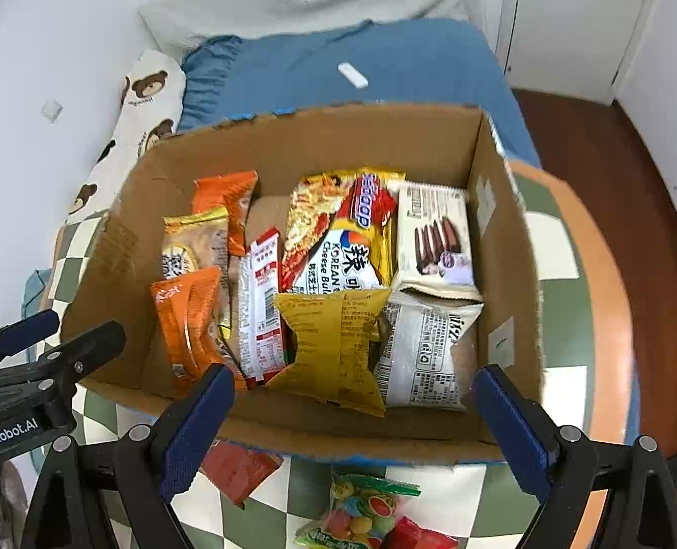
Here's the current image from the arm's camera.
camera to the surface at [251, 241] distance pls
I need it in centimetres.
32.2
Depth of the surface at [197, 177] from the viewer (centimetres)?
31.7
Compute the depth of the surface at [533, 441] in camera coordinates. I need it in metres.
0.061
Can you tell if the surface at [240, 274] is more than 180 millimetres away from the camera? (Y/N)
Y
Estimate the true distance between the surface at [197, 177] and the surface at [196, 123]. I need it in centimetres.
86.3
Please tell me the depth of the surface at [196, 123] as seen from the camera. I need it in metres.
0.965
